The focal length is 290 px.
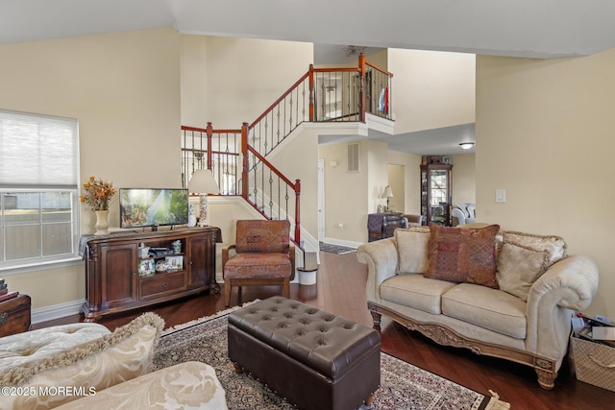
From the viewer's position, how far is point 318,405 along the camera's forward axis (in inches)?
58.7

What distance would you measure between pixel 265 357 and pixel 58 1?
3.19 meters

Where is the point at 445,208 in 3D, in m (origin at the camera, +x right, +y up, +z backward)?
(4.06, -0.11, -8.39)

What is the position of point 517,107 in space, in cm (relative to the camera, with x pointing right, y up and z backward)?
(211, 99, -287)

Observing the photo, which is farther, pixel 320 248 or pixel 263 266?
pixel 320 248

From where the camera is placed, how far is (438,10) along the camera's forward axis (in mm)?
2195

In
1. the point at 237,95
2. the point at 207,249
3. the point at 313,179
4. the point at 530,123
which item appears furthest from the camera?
the point at 237,95

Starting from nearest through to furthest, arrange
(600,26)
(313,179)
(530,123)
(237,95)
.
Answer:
(600,26), (530,123), (313,179), (237,95)

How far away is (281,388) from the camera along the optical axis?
1.67m

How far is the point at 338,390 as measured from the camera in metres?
1.46

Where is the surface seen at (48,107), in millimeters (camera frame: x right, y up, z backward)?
(-2594, 982, -2857)

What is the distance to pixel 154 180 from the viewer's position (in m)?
3.63

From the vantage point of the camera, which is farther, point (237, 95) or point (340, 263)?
point (237, 95)

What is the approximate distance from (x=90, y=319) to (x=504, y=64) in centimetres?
489

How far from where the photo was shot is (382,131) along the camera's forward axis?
232 inches

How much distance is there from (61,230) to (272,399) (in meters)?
2.89

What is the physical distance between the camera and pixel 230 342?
6.53 feet

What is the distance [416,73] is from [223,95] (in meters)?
4.28

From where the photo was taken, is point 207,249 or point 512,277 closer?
point 512,277

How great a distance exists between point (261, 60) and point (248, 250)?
15.6 ft

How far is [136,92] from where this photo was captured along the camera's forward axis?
136 inches

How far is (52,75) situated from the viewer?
2.89 m

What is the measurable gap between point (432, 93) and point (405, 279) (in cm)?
447
